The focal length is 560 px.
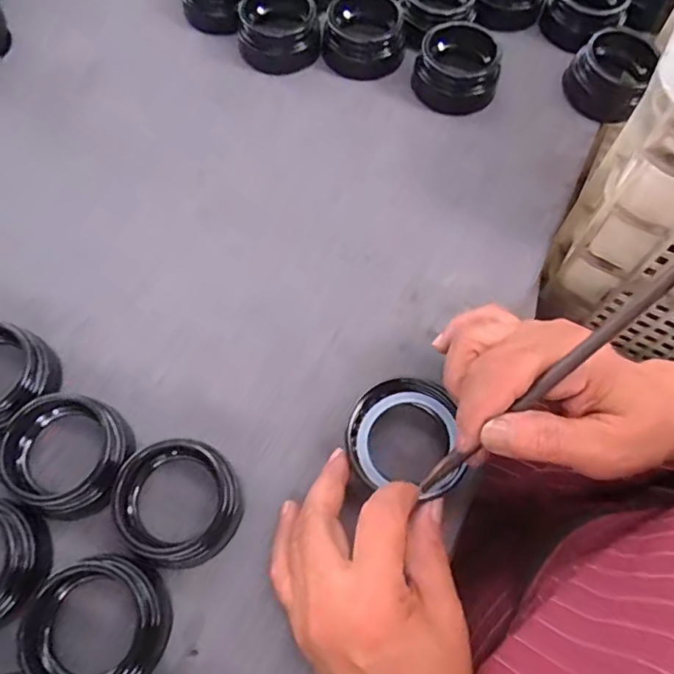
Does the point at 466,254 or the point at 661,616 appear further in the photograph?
the point at 466,254

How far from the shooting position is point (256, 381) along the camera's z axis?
1.164ft

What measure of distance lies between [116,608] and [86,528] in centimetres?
4.8

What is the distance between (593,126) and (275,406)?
1.126 ft

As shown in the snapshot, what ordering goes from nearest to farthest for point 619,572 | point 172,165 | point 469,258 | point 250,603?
point 619,572
point 250,603
point 469,258
point 172,165

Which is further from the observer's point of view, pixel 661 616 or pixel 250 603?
pixel 250 603

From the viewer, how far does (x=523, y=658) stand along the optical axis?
23.4 centimetres

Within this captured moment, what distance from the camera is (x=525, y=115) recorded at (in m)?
0.455

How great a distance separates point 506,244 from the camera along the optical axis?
400 millimetres

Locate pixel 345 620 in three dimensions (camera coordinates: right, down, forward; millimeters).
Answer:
(4, 121, 237)

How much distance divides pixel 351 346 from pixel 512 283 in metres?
0.120

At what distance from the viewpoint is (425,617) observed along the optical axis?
24.9cm

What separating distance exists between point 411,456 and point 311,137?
25.9 cm

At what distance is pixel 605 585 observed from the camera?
0.782ft

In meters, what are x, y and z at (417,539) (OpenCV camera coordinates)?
(0.040, 0.100, 0.276)

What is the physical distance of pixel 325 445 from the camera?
1.107 feet

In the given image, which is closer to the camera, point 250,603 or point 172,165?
point 250,603

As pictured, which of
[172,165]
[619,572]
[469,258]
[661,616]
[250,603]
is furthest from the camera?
[172,165]

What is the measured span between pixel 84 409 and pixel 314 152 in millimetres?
250

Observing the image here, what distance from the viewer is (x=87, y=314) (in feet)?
1.221

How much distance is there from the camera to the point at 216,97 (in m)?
0.465

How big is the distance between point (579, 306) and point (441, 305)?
20.6 centimetres

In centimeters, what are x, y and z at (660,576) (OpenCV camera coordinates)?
(12.4, 9.2, 21.4)
